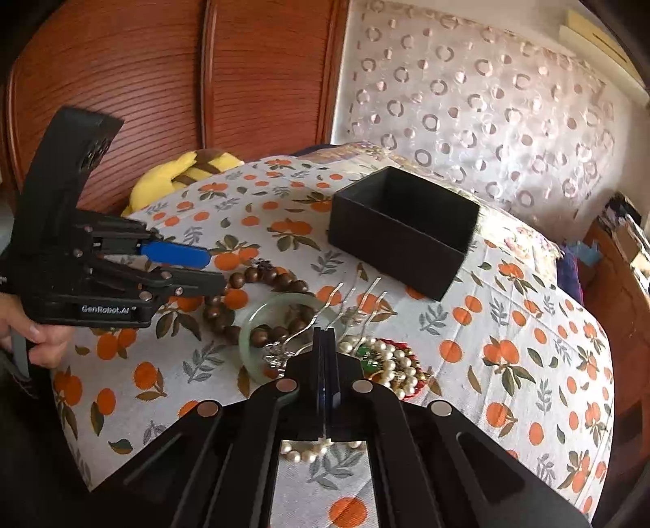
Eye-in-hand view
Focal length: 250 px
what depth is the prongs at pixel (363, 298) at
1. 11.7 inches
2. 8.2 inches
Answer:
2.
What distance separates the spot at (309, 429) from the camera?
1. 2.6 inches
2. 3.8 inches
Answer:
1.
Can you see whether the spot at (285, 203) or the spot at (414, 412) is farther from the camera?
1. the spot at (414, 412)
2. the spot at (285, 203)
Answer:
2.
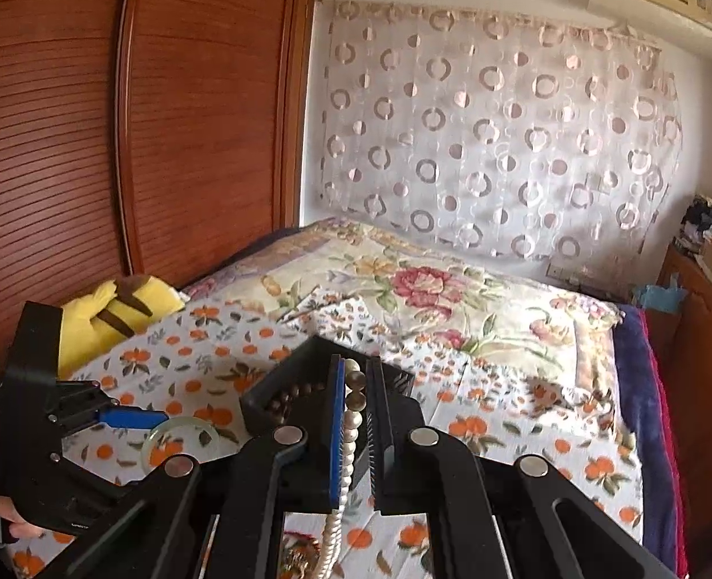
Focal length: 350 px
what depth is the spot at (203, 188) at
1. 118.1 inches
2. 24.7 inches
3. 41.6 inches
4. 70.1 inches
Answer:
3.
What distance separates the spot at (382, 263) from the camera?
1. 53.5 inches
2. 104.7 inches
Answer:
1.
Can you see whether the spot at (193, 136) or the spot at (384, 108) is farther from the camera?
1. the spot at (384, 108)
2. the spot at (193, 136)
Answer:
1.
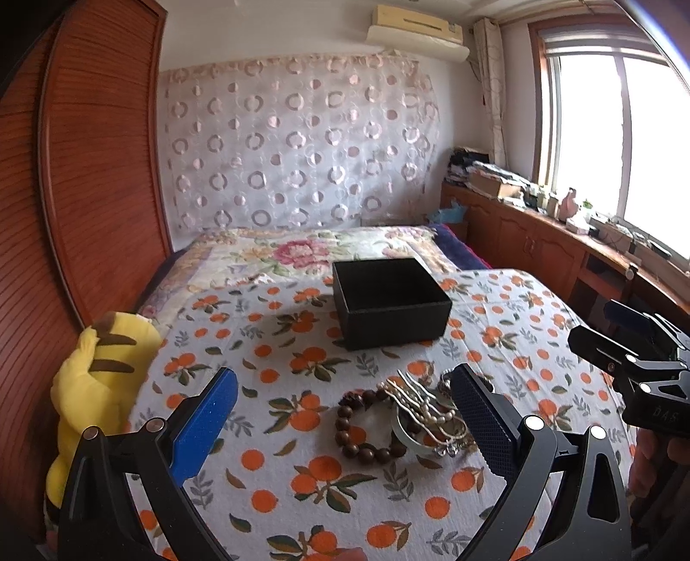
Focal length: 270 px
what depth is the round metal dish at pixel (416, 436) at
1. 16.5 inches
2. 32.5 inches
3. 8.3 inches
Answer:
3.
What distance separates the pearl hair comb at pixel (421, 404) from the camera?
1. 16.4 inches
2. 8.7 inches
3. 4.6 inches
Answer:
2.
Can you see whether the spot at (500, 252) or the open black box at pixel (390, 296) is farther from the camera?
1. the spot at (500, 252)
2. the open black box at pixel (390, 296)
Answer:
1.
